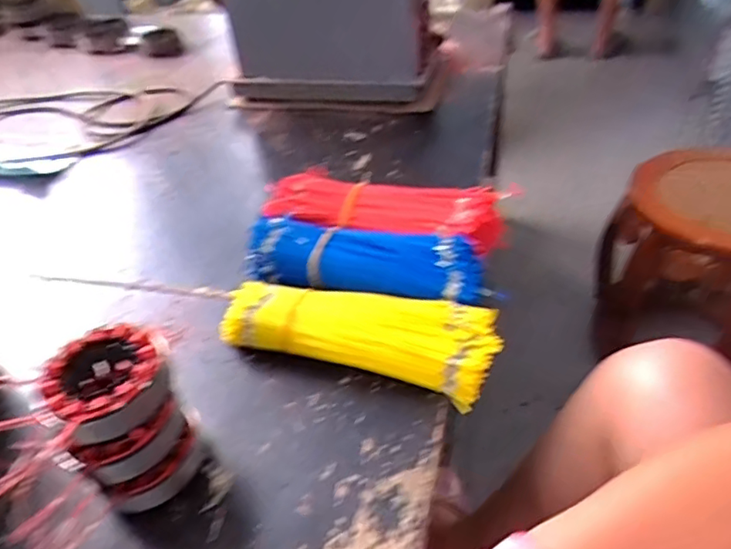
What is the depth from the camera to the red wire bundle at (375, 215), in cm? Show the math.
Opposite edges: (263, 204), (504, 223)
Real span across the line of sight: about 27.0 cm
Span in the image = sqrt((504 - 263)^2 + (223 - 204)^2) = 242 px
Focal length: about 570 px
Depth = focal length * real span / span in the image = 570 * 27.0 / 242 = 63.6 cm
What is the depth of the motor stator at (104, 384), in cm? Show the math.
Opposite edges: (53, 413), (166, 341)
Real span across the line of sight: about 9.8 cm
Span in the image = sqrt((166 - 53)^2 + (413 - 341)^2) = 134 px
Depth = focal length * real span / span in the image = 570 * 9.8 / 134 = 41.7 cm
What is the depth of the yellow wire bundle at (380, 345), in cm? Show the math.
Opposite edges: (235, 289), (492, 365)
Real span across the line of sight: about 24.8 cm
Span in the image = sqrt((492 - 235)^2 + (365 - 289)^2) = 268 px
Depth = focal length * real span / span in the image = 570 * 24.8 / 268 = 52.7 cm
